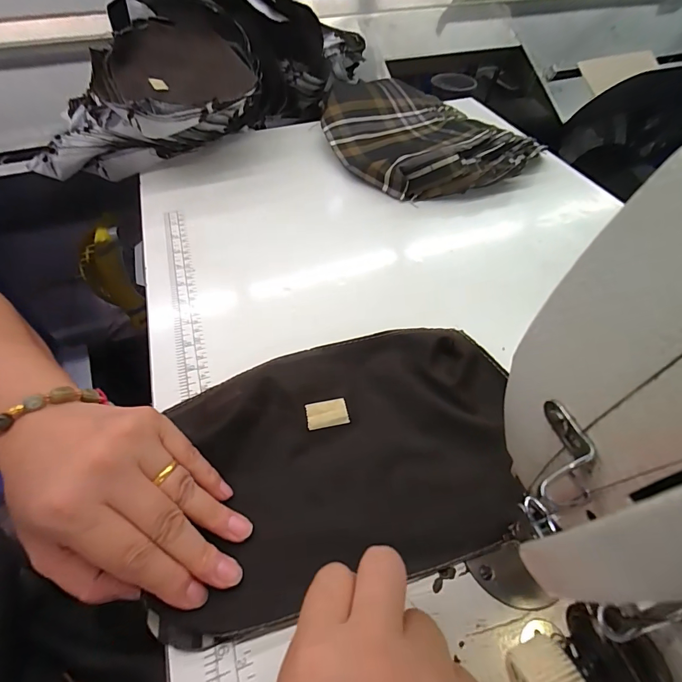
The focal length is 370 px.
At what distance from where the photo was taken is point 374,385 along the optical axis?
27.8cm

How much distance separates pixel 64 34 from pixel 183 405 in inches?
32.02

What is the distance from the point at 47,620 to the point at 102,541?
0.651 ft

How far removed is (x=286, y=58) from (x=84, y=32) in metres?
0.427

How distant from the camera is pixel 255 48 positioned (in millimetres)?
533

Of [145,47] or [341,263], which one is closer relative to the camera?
[341,263]

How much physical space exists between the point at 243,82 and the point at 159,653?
568 millimetres

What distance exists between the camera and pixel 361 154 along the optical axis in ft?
1.567

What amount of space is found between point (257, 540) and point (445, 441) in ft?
0.448

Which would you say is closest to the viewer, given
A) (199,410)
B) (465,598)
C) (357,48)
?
(465,598)

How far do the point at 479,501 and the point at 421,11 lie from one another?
1.035 meters

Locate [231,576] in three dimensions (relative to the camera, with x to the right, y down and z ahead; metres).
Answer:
(-0.060, 0.130, 0.204)

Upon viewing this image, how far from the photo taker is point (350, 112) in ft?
1.626

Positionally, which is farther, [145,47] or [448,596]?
[145,47]

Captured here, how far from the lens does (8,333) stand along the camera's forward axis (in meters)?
0.261

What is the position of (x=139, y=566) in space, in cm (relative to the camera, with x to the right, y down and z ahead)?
(-9.9, 11.0, 18.0)

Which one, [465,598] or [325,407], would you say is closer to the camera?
[465,598]

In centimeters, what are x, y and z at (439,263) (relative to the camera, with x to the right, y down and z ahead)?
(12.2, -9.5, 45.4)

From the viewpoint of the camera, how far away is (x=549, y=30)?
2.676 feet

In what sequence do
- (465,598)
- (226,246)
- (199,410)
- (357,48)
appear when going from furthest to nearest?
(357,48) > (226,246) > (199,410) > (465,598)

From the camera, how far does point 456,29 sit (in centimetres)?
81.7

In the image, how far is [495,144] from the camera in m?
0.420

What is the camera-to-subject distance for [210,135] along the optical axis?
48.7 cm
